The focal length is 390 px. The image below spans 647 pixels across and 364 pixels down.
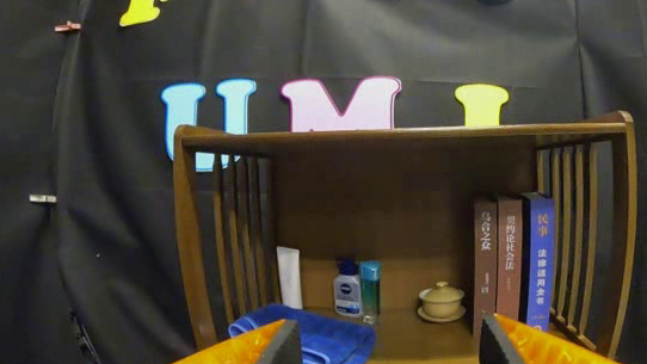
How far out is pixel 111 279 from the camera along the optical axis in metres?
1.212

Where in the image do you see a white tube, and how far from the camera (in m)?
(289,276), 0.704 m

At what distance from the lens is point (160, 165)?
115.1cm

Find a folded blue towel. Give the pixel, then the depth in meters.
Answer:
(318, 349), 0.483 meters

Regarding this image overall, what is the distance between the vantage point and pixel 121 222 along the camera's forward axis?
1184 mm

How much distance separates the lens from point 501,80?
3.303 feet

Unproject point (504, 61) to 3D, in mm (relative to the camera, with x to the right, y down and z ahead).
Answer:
(522, -407, 1009)

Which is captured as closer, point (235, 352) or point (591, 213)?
point (235, 352)

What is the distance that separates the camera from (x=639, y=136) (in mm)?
797

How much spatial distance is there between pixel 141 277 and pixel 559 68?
154.7cm

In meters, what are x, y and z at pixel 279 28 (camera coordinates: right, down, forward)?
(-0.150, -0.537, 1.119)

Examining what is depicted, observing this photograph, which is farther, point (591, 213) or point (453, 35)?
point (453, 35)

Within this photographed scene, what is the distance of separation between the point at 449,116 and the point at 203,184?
704 mm

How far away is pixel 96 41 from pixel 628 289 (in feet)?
5.549

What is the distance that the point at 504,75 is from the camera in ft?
3.302

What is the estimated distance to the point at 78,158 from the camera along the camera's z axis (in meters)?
1.190

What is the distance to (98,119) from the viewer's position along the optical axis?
3.899 ft

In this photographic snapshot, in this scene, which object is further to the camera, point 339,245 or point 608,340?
point 339,245

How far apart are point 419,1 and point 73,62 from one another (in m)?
1.276

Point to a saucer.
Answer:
(441, 318)
